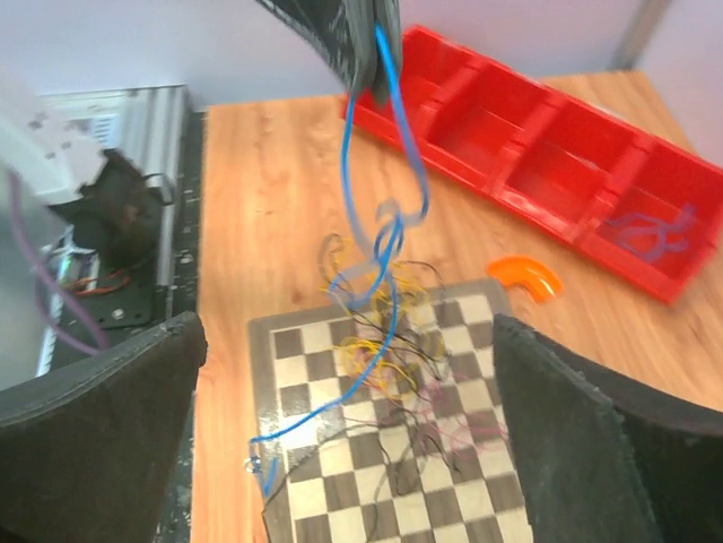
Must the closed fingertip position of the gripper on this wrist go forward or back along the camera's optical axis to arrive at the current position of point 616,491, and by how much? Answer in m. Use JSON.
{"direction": "back", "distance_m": 0.075}

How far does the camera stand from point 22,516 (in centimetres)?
7.1

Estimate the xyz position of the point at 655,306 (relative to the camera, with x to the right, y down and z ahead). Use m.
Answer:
(0.348, 0.041, 0.568)

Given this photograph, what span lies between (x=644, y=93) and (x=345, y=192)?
51.4 centimetres

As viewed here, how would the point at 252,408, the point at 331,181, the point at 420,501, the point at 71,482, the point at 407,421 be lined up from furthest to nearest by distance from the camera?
the point at 331,181 > the point at 252,408 > the point at 407,421 > the point at 420,501 > the point at 71,482

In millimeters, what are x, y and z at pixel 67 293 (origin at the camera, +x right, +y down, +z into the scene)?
(-343, 26, 564)

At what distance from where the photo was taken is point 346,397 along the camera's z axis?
0.488m

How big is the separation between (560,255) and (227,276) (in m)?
0.412

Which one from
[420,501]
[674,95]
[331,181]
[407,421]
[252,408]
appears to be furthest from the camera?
[674,95]

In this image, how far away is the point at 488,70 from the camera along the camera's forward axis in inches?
26.41

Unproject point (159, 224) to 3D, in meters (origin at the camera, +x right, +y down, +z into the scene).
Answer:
(-0.259, -0.060, 0.622)

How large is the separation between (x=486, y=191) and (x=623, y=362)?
0.829 ft

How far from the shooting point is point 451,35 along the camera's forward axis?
73.9 centimetres

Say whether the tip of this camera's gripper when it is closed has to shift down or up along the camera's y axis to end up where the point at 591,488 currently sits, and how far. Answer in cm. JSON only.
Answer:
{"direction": "down", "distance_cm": 2.0}

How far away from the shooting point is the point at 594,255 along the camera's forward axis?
564mm

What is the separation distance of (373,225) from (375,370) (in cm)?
20.3

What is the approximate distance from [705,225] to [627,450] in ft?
1.982

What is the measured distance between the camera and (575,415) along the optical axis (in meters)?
0.088

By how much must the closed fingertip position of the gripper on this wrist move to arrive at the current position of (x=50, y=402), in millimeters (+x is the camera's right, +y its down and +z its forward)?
(-47, 5, -69)

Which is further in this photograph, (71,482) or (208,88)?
(208,88)

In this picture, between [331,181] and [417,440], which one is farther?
[331,181]

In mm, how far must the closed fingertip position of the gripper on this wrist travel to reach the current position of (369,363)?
364

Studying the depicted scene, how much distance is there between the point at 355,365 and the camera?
504 millimetres

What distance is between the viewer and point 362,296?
570 mm

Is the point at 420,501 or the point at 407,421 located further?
the point at 407,421

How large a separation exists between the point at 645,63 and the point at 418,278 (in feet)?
1.839

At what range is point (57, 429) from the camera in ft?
0.258
